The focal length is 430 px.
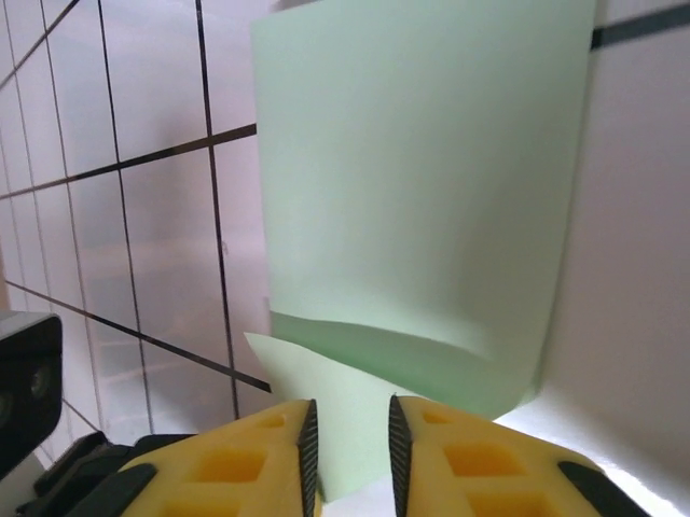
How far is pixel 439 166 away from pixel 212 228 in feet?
0.363

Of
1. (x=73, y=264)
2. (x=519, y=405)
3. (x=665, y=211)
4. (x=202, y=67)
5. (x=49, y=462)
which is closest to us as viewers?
(x=665, y=211)

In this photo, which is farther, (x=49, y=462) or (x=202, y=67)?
(x=49, y=462)

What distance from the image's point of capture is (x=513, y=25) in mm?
90

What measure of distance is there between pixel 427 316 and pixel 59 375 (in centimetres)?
13.3

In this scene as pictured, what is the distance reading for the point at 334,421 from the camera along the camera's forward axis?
0.482 ft

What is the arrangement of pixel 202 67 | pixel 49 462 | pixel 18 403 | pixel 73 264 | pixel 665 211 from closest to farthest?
pixel 665 211 < pixel 18 403 < pixel 202 67 < pixel 73 264 < pixel 49 462

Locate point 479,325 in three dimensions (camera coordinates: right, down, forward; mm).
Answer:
(33, 16, 106)

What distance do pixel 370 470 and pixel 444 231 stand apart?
0.084 m

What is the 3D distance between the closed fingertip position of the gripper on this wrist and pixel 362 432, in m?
0.050

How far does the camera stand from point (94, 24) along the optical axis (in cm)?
23.8

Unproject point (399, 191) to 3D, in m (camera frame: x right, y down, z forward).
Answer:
(0.015, -0.020, 0.116)

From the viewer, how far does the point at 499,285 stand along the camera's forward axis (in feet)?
0.331

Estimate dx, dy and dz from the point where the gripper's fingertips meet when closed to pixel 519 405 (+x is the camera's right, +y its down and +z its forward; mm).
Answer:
(40, 0, 9)

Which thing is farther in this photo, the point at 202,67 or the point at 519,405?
the point at 202,67

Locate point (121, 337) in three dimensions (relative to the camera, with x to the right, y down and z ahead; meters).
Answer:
(-0.146, 0.049, 0.277)

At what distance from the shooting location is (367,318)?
13.0 centimetres

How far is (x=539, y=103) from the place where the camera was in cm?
8.9

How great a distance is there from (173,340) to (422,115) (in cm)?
17.9

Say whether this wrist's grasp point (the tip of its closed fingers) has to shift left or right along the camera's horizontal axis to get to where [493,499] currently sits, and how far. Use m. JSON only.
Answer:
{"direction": "right", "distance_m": 0.018}

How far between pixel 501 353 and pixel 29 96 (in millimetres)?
413

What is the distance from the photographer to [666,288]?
0.079 metres

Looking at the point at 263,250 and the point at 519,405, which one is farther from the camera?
the point at 263,250

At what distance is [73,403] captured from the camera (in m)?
0.384

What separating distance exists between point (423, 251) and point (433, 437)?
0.177ft

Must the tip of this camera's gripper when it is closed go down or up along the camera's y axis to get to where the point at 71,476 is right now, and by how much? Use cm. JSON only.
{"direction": "down", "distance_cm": 4.0}

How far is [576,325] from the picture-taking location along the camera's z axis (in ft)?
0.297
